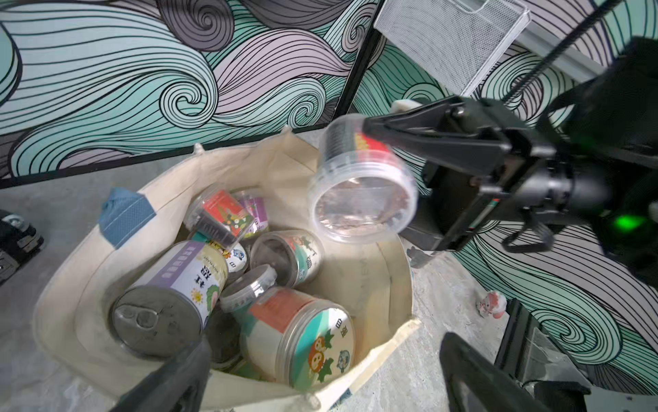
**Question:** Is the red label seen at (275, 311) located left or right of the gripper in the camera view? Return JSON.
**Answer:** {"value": "left"}

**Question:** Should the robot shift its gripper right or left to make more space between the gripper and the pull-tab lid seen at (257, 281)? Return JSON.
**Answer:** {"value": "right"}

